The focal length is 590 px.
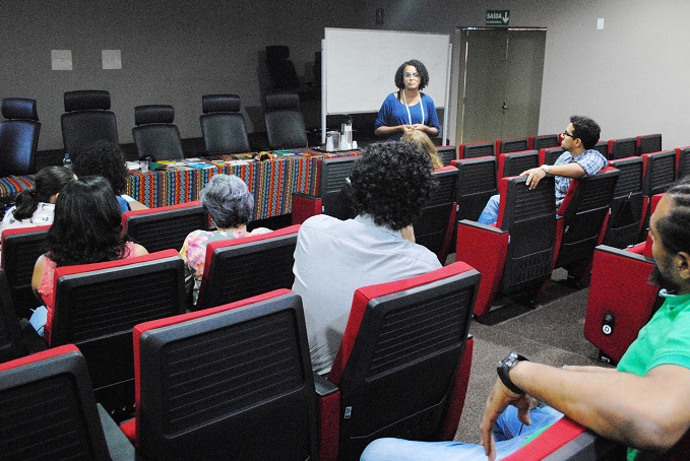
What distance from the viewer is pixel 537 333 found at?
126 inches

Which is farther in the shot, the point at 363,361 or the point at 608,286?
the point at 608,286

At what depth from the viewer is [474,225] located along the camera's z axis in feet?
10.6

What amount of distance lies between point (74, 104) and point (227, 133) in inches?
54.7

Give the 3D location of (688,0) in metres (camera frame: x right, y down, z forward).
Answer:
(3.96, -2.66, 6.67)

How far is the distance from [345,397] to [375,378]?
0.09 metres

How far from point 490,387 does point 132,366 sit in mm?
1501

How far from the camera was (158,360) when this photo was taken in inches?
46.6

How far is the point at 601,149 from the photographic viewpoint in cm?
543

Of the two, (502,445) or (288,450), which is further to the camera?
(288,450)

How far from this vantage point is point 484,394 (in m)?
2.55

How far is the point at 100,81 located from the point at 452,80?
5.26 m

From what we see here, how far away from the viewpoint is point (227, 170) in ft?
15.9

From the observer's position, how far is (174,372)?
48.1 inches

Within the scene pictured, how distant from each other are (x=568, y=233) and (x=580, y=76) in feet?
17.1

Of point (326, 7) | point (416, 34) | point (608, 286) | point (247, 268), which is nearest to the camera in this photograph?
point (247, 268)

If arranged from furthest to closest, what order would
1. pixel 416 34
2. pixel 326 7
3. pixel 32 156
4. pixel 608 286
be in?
pixel 326 7 > pixel 416 34 > pixel 32 156 > pixel 608 286

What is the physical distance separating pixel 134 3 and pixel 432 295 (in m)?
8.54

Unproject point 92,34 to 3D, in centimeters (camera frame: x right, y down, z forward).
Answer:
(-350, -274, 836)

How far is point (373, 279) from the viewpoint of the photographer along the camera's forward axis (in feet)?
5.51

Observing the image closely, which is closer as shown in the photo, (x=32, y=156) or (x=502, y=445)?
(x=502, y=445)

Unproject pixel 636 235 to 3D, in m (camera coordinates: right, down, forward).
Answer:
(2.04, 0.03, 4.06)

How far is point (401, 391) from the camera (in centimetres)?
165
